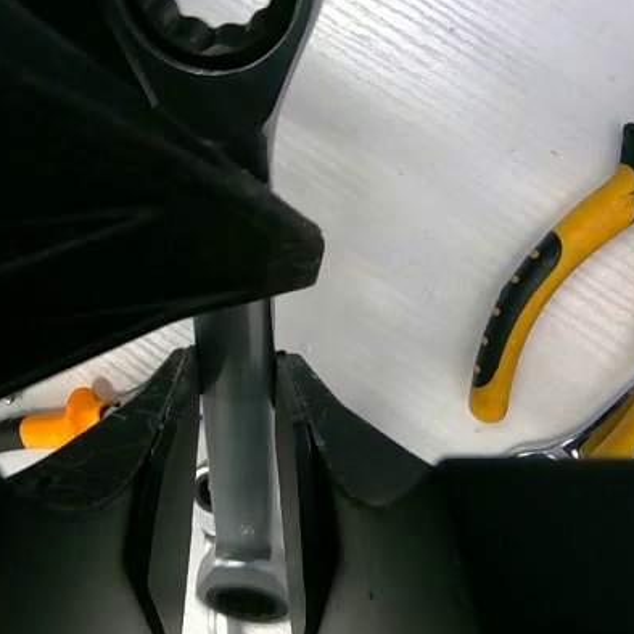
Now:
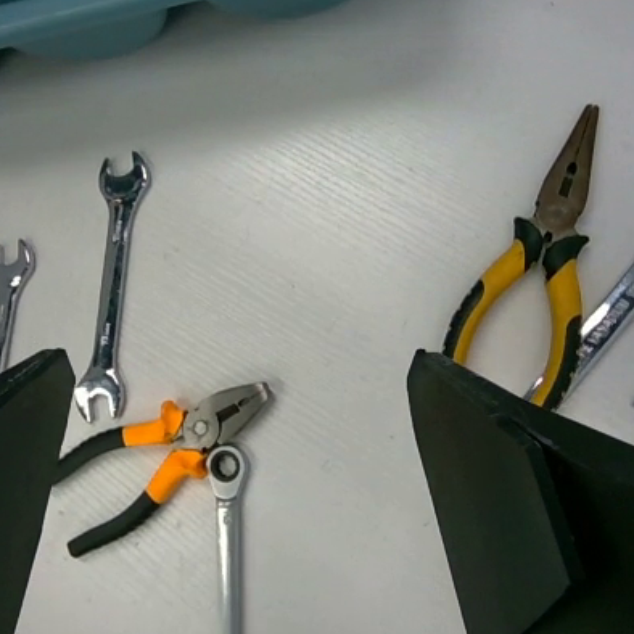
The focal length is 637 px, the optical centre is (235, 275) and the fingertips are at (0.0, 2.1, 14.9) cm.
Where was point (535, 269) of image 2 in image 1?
out of view
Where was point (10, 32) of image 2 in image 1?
out of view
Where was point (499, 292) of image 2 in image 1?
[587, 254]
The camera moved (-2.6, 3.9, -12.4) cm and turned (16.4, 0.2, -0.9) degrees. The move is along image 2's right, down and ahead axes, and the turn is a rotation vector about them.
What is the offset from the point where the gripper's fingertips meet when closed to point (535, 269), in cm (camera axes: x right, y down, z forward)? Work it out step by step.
Same point in image 1: out of view, so can't triangulate
Depth ≈ 30.5 cm
Right of the camera = (x − centre x) × depth / focal length = (535 − 235) × 30.5 / 637 = 14.4 cm
Down from the camera = (y − centre y) × depth / focal length = (269 − 275) × 30.5 / 637 = -0.3 cm
Offset = (right, down, depth) − fingertips = (14.4, -0.3, 30.5) − (0.0, 2.1, 14.9) = (14.4, -2.4, 15.6) cm
Between the fingers? no
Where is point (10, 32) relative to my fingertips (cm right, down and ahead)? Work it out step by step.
Same point in image 1: out of view, so can't triangulate
Depth ≈ 30.6 cm
Right of the camera ≈ -10.9 cm
Down from the camera ≈ -11.8 cm
Offset = (right, down, depth) − fingertips = (-10.9, -11.8, 30.6) − (0.0, 2.1, 14.9) = (-10.9, -13.9, 15.7) cm
Between the fingers? no
